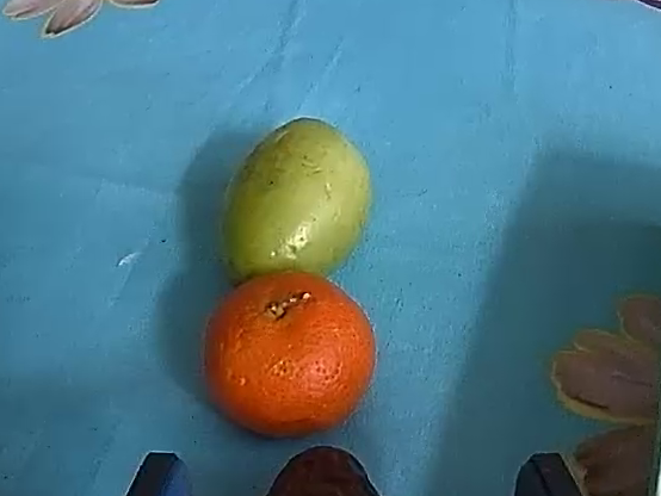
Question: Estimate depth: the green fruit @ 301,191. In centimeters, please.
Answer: It's about 18.0 centimeters away.

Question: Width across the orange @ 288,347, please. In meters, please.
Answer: Looks like 0.037 meters.

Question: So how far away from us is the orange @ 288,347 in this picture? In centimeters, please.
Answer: It's roughly 15.2 centimeters from the lens.

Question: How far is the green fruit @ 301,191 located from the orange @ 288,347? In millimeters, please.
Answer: It's about 46 millimeters.

